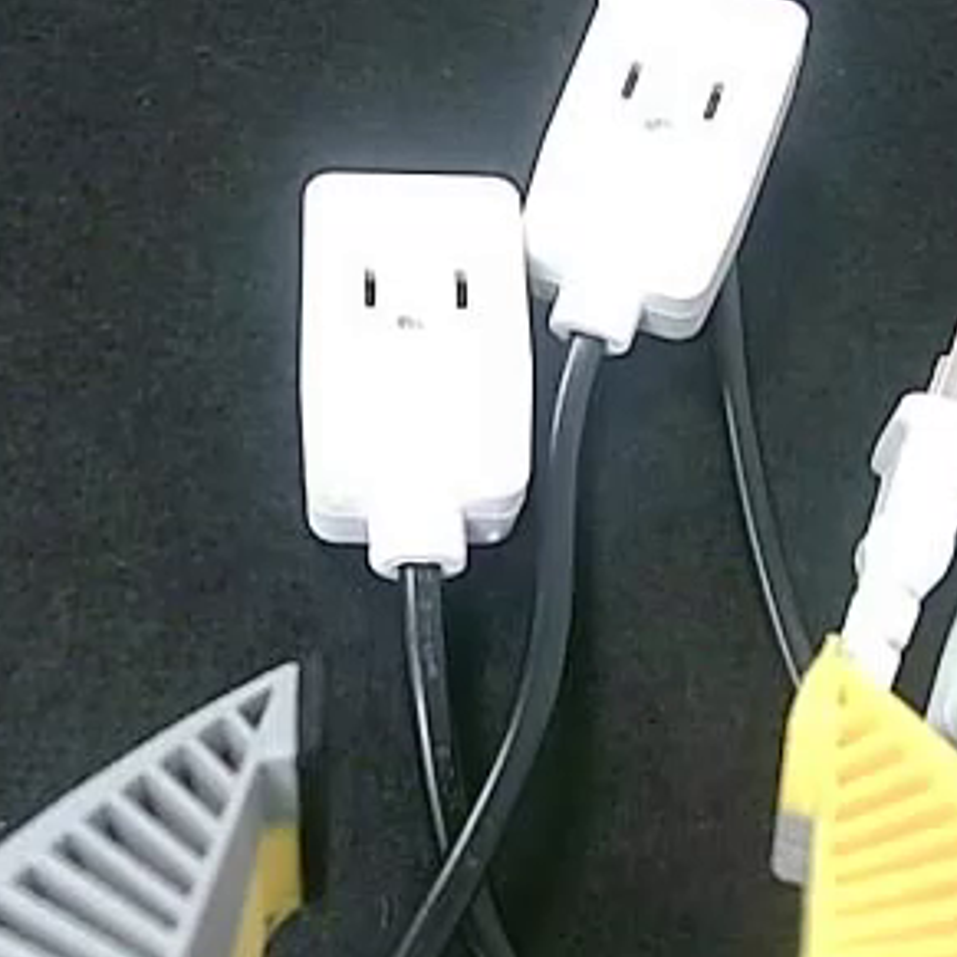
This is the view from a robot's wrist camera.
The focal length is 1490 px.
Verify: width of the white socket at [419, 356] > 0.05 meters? No.
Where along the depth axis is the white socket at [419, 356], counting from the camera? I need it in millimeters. 190 millimeters or so.
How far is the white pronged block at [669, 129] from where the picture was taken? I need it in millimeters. 206 millimeters from the camera.
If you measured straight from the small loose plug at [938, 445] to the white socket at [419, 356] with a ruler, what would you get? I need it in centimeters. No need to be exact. Looks like 7 centimeters.
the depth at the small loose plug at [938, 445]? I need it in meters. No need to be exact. The depth is 0.19 meters.
